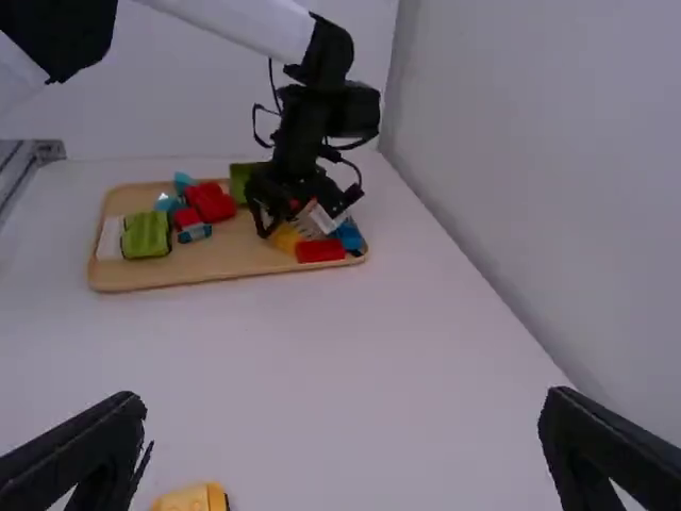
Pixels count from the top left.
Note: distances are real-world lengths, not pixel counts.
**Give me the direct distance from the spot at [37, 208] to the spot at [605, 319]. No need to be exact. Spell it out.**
Eighty centimetres

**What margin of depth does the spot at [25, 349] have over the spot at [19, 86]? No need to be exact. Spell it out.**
Eleven centimetres

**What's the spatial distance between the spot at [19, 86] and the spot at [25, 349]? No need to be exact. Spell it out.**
Twenty-seven centimetres

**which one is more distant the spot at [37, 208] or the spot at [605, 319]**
The spot at [37, 208]

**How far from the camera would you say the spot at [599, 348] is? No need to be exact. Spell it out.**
Forty-six centimetres

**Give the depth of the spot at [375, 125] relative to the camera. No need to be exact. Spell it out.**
Fifty-six centimetres

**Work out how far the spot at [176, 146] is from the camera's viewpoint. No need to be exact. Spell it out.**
Eighty-two centimetres

